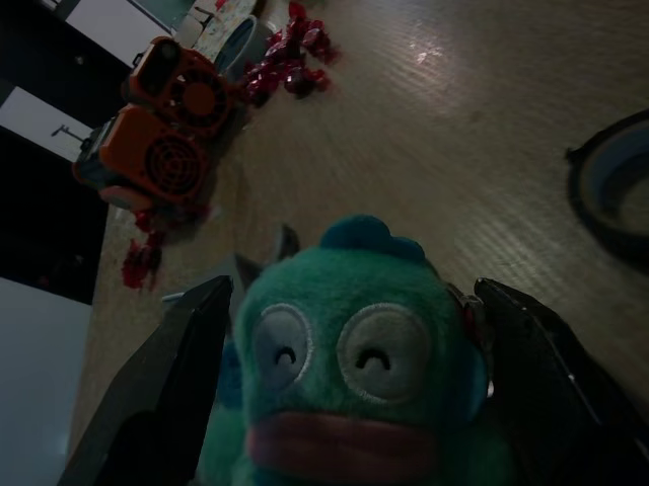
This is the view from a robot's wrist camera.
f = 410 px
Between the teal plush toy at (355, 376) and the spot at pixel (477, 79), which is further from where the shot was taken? spot at pixel (477, 79)
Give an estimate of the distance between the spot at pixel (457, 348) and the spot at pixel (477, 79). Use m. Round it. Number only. 0.13
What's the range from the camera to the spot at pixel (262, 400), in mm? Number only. 94
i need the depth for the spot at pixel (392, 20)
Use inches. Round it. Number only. 9
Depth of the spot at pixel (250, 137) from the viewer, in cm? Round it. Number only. 32
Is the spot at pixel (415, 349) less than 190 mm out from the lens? yes
